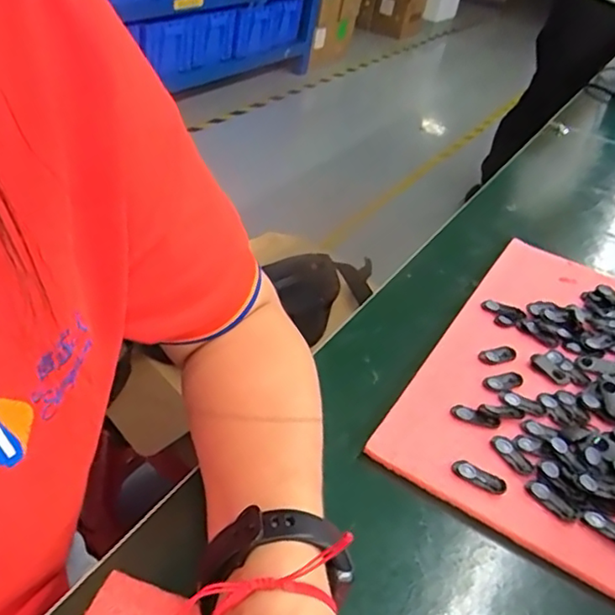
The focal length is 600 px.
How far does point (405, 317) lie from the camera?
499mm

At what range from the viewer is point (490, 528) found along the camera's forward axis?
1.112ft

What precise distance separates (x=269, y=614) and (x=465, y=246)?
49.3 centimetres

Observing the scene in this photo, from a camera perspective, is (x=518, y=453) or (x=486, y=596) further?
(x=518, y=453)

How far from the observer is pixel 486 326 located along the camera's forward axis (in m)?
0.488

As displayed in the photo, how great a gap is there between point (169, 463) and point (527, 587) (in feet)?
1.600

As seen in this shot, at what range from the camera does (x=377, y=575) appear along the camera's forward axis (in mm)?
308

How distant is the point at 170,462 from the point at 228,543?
508 millimetres

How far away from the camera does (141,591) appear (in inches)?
10.56

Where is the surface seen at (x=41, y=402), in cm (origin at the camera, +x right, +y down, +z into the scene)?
(-10.0, 3.6, 22.0)

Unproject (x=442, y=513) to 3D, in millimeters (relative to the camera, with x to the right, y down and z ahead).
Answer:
(77, 118, 344)

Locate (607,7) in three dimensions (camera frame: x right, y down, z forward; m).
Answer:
(0.780, -0.779, 1.639)

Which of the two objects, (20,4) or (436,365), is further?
(436,365)

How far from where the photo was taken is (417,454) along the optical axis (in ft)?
1.199

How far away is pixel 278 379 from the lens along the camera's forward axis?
32.2 cm

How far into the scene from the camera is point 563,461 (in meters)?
0.372

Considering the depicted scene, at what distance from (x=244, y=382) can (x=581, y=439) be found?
0.224 metres

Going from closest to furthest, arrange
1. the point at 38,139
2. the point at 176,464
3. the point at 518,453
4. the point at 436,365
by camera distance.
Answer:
the point at 38,139
the point at 518,453
the point at 436,365
the point at 176,464

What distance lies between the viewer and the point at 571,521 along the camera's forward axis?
1.122ft

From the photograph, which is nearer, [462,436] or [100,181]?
[100,181]

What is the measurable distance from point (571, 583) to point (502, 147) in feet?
6.549

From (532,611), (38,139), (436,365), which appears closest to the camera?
(38,139)

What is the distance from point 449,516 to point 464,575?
0.130ft
